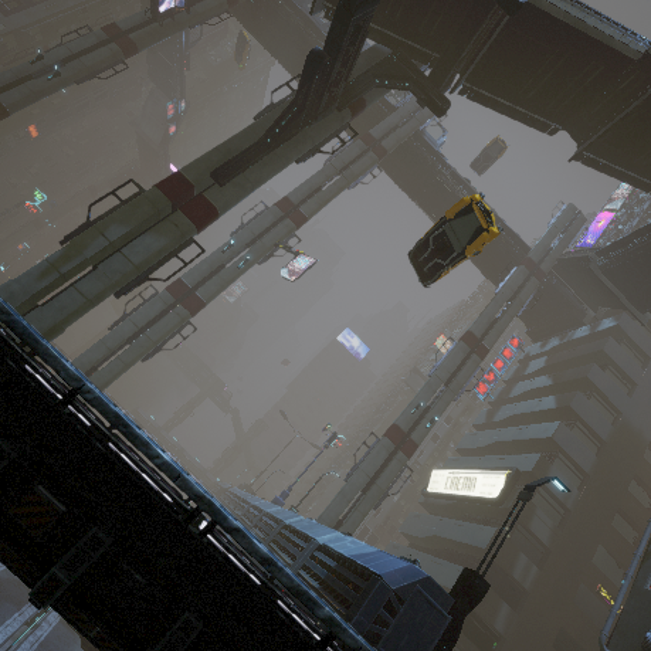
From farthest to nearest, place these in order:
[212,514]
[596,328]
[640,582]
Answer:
[596,328]
[640,582]
[212,514]

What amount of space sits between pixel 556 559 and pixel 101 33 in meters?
44.3

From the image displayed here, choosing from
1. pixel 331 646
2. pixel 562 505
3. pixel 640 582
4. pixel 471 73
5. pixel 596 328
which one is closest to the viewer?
pixel 331 646

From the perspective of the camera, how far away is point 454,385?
99.0 feet

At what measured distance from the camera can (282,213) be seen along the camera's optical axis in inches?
1192

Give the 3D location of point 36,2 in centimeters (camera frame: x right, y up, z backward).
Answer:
(-3057, 3432, -5160)

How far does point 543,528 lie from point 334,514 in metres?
13.9

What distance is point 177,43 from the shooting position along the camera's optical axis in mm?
51071

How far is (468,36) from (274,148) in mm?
9357

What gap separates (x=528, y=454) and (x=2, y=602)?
3432 cm

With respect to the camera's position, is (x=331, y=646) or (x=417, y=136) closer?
(x=331, y=646)

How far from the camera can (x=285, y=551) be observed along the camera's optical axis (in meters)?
18.2

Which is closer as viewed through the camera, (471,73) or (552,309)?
(471,73)

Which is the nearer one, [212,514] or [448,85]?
[212,514]

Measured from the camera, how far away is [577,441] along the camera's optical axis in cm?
3056

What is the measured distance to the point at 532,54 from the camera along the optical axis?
768 inches

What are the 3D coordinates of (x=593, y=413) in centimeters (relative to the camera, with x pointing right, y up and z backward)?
(1956, -643, -3161)

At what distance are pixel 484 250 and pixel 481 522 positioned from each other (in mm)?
22440

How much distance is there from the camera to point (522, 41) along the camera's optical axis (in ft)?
62.7

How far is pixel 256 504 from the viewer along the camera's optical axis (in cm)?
3166

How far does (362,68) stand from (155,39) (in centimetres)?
1799

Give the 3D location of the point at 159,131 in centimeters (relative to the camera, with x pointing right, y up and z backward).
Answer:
(-2181, 2571, -6277)

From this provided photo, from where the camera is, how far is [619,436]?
31.7 m
